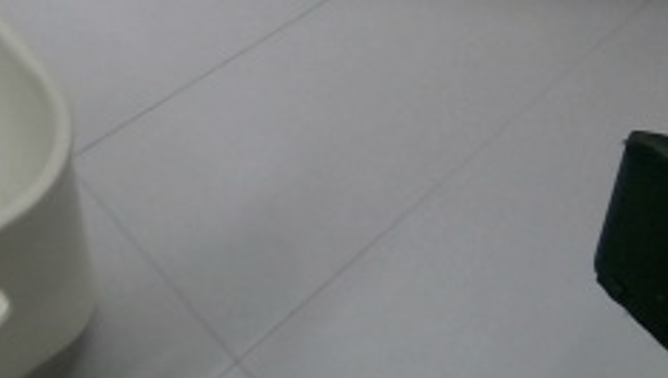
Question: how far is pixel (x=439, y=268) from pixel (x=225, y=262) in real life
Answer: 3 inches

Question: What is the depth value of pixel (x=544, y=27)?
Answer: 11 inches

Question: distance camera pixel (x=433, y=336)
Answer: 8 inches

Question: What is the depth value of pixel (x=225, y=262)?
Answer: 8 inches

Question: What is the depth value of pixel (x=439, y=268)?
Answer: 9 inches

